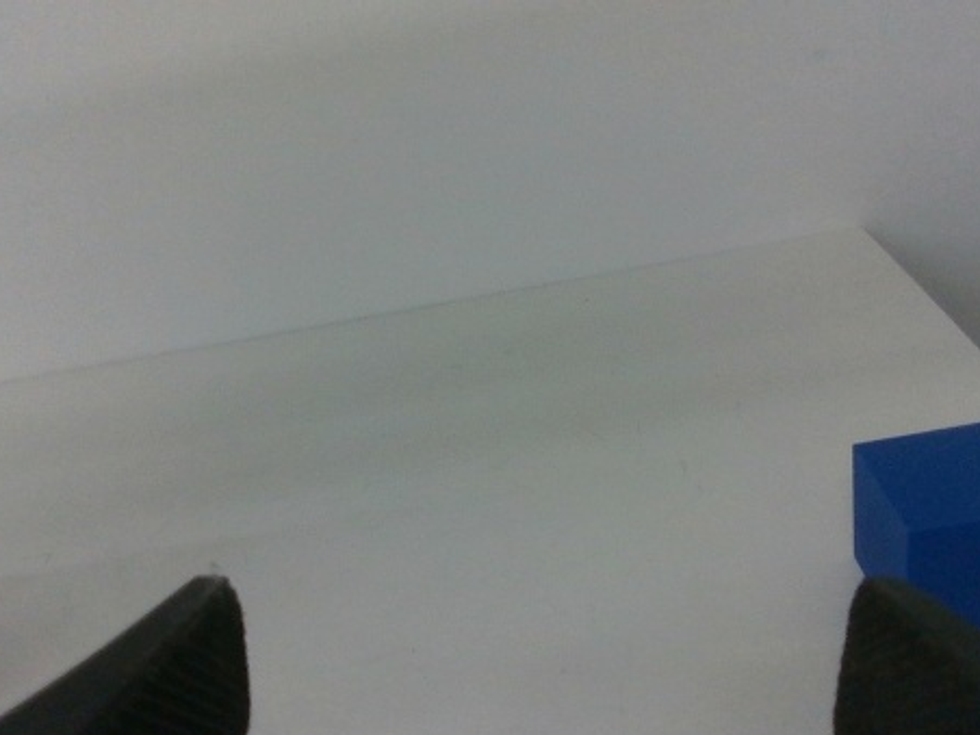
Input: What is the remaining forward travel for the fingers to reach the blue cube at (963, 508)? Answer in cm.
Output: ~16.3 centimeters
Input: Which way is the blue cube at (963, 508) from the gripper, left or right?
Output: right
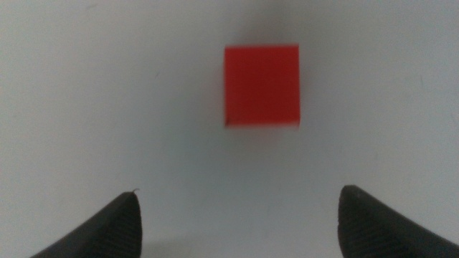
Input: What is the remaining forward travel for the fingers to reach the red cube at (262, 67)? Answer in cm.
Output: ~11.2 centimeters
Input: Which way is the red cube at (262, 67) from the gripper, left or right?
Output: right
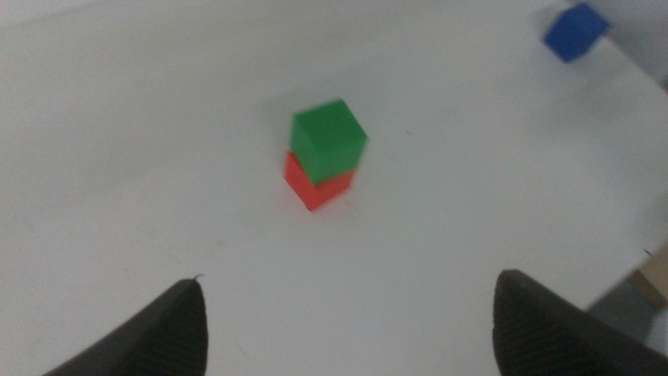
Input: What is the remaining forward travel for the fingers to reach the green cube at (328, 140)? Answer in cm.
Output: ~28.8 centimeters
